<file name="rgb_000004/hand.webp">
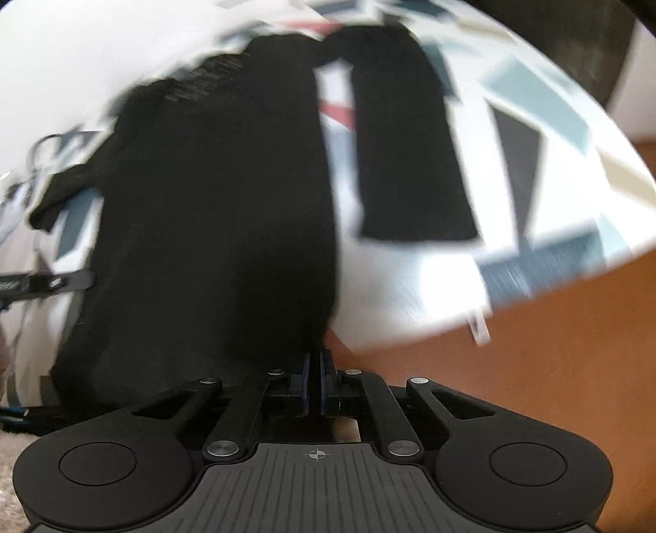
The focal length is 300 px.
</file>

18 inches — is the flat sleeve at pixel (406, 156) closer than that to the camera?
yep
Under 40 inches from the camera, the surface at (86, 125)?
yep
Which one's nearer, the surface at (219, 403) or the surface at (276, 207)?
the surface at (219, 403)
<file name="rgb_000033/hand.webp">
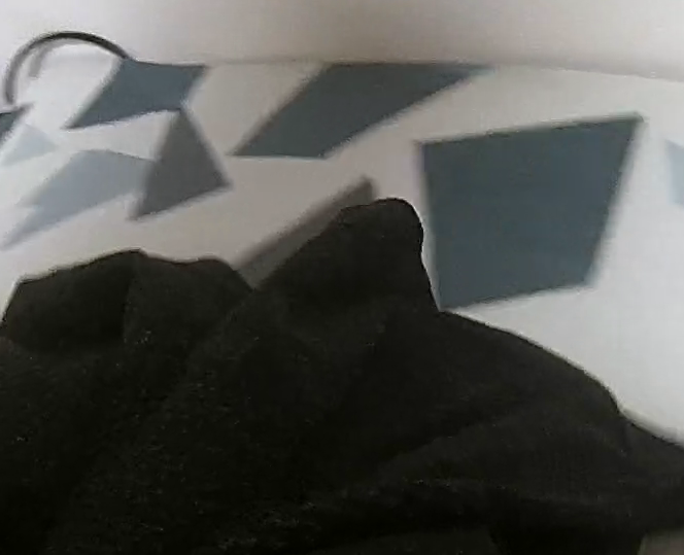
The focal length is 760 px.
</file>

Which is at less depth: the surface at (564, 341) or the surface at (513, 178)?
the surface at (564, 341)
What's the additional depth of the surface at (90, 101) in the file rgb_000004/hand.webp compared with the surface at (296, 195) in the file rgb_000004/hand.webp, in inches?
9.8 inches
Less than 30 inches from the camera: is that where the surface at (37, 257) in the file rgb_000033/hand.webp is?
yep
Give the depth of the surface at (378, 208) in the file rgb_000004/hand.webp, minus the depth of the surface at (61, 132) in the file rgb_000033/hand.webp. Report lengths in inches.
-13.3 inches
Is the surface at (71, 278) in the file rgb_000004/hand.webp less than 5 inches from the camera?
nope
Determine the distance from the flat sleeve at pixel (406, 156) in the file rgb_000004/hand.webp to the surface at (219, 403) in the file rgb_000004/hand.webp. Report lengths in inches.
8.3 inches
